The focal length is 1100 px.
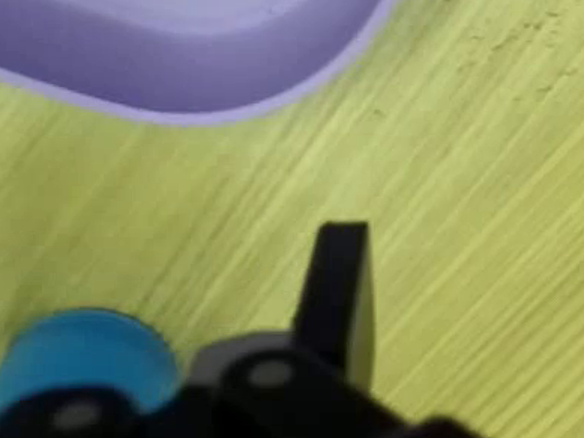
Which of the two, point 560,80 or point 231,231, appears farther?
point 231,231

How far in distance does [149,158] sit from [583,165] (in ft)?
0.448

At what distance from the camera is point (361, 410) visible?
111 millimetres

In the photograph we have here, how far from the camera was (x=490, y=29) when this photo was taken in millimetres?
321

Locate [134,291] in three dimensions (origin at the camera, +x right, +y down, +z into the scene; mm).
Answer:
(-51, 24, 380)

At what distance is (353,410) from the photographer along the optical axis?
0.111 metres

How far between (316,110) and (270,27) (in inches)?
1.25

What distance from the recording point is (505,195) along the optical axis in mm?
350

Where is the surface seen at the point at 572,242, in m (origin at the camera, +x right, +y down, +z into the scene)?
(0.093, 0.008, 0.357)

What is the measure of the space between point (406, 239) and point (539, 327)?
5.9 centimetres

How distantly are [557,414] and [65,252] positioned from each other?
18.1 centimetres

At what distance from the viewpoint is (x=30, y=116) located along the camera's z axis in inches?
13.71

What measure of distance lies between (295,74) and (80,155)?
8.1 cm

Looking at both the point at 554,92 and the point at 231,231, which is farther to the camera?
the point at 231,231

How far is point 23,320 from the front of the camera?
39.0 cm

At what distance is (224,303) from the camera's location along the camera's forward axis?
379 mm

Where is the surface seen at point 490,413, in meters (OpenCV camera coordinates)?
(0.072, 0.070, 0.397)

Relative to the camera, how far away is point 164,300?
38.1 centimetres

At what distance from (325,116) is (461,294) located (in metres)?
0.081

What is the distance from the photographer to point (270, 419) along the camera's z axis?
0.112 meters
